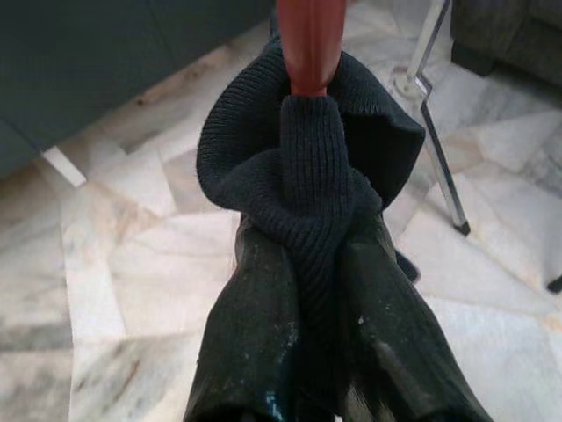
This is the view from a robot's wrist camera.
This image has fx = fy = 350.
what depth is the surface at 187,234 at
In millimetres, please. No need to be exact. Reply in plain English. Answer: By my estimate, the surface at 187,234 is 859 mm from the camera.
how much further back is the surface at 506,381 compared to the surface at 270,167
In millimetres, please. No need to be exact. Reply in plain English. Answer: The extra depth of the surface at 506,381 over the surface at 270,167 is 553 mm.
Say whether the surface at 313,118 sits closer to the lens than the surface at 496,111 does. (Y/N) Answer: Y
The surface at 163,158 is how far from the camera? In millimetres, please. No need to be exact. Reply in plain English. Answer: The distance from the camera to the surface at 163,158 is 993 mm.
Please tell me the depth of the surface at 448,88 as seen from the camera. In millimetres, please. No need to be exact. Reply in plain English. Answer: The surface at 448,88 lies at roughly 1008 mm from the camera.
Based on this photo, what's the distance between the surface at 448,88 and the surface at 187,234? In millimetres, please. No need to be exact. Reply in plain English. Answer: As the crow flies, the surface at 448,88 to the surface at 187,234 is 835 mm.
